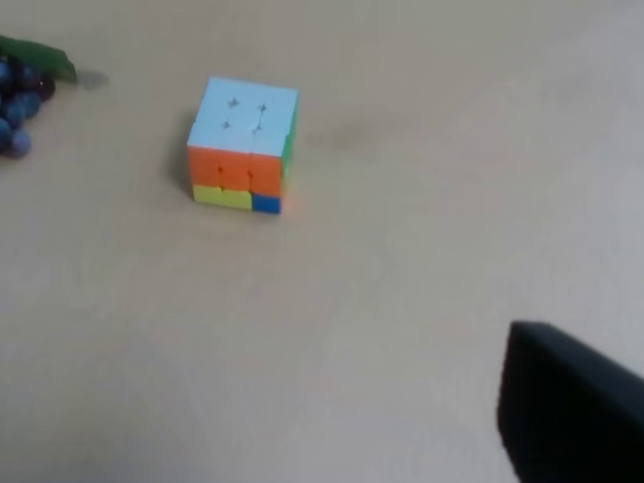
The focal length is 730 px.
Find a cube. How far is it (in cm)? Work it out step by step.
Pixel: (242, 146)
Endpoints: (230, 206), (250, 82)
Apparent span = sqrt((250 - 230)^2 + (206 - 82)^2) = 126 px
True span: about 7.3 cm
Distance from the camera = focal length * true span / apparent span = 730 * 7.3 / 126 = 42.3 cm
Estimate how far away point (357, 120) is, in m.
0.47
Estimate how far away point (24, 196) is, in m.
0.44
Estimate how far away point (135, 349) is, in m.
0.39
